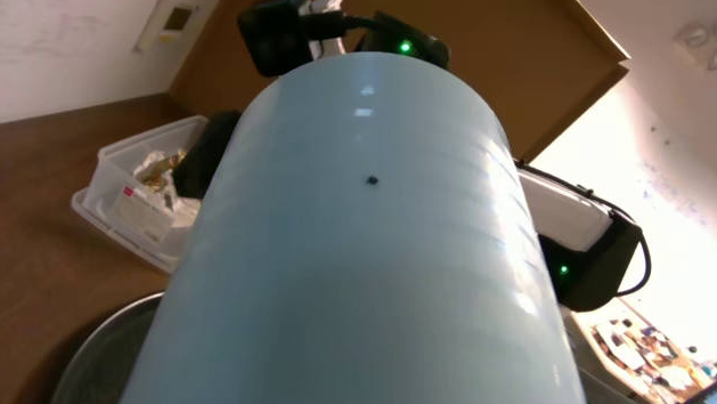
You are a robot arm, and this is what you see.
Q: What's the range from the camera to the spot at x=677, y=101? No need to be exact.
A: 249 cm.
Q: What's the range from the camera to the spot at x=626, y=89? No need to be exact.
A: 252 cm.
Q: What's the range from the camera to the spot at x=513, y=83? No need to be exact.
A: 92 cm.
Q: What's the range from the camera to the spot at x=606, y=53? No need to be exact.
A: 87 cm.
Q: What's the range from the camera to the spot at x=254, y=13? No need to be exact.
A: 22 cm.
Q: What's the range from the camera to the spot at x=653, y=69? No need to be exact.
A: 245 cm.
